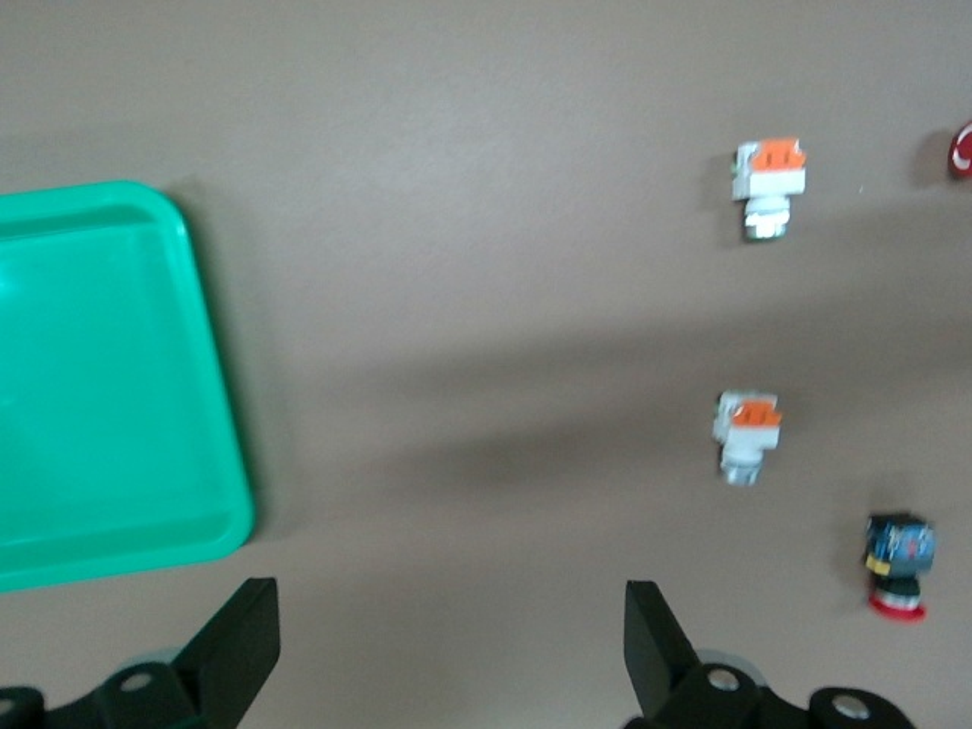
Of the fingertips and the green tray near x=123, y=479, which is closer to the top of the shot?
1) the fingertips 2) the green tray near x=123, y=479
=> 2)
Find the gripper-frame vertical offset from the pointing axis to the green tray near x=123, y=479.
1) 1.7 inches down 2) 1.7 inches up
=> 1)
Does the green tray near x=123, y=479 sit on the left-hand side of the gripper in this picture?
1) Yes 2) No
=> 1)
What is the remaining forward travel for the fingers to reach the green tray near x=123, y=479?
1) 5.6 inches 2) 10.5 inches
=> 2)
